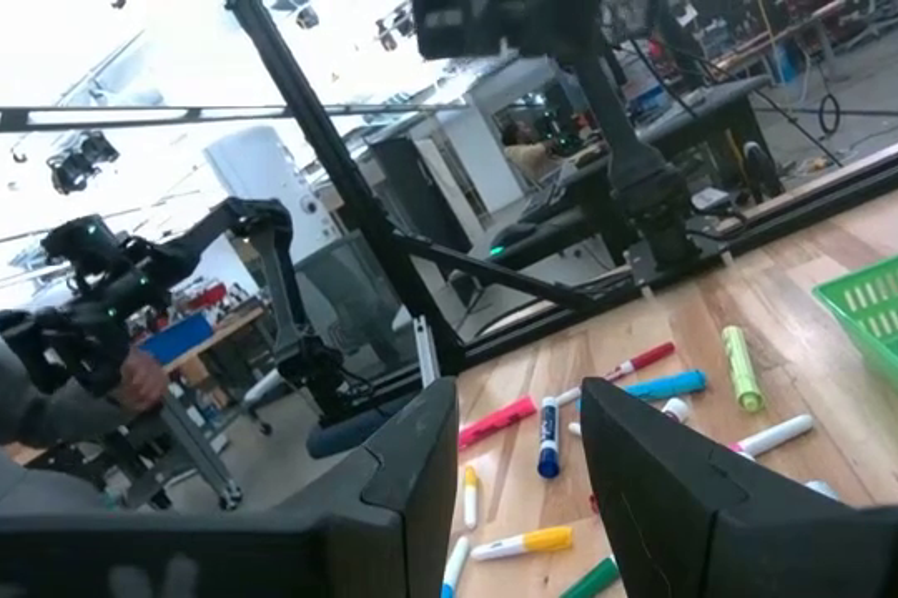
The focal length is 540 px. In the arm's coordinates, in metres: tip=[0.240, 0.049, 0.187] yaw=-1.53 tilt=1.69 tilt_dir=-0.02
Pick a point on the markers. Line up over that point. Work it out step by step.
Markers: pixel (549, 441)
Going straight down, the gripper lands: below the picture
Offset right in the picture ≈ -0.025 m
Offset up in the picture ≈ 0.343 m
Picture right, in the arm's axes = (cos(yaw), sin(yaw)) = (cos(-1.53), sin(-1.53)) = (0.041, -0.999)
Picture up, in the arm's axes = (-sin(yaw), cos(yaw)) = (0.999, 0.041)
Move = offset right × picture right + offset up × picture up = -0.025 × (0.041, -0.999) + 0.343 × (0.999, 0.041) = (0.342, 0.039) m
Target = tip + move = (0.240, 0.049) + (0.342, 0.039) = (0.582, 0.088) m
Length of the move = √(0.342² + 0.039²) = 0.344 m
Lined up to begin with (within 0.02 m)? 0.344 ≥ 0.02, so no
